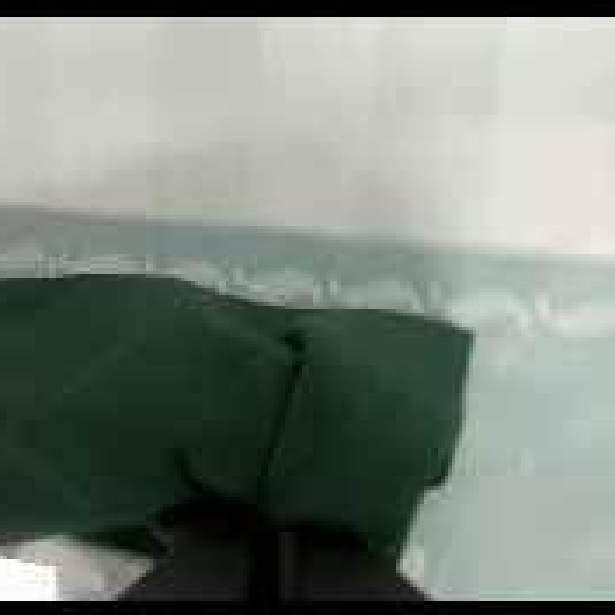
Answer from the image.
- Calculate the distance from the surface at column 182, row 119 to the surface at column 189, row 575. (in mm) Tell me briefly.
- Around 198 millimeters, point to point.
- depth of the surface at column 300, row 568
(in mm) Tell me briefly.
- It's about 147 millimeters away.
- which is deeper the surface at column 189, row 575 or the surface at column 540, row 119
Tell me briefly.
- The surface at column 540, row 119 is further away.
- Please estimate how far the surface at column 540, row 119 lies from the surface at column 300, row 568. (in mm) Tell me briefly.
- My estimate is 185 millimeters.
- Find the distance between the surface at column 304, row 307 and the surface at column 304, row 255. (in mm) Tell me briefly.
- Somewhere around 19 millimeters.
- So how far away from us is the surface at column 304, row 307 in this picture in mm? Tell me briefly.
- Around 297 millimeters.
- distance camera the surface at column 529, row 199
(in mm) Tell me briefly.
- About 278 millimeters.
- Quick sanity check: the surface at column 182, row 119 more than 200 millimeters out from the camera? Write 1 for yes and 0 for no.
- 1
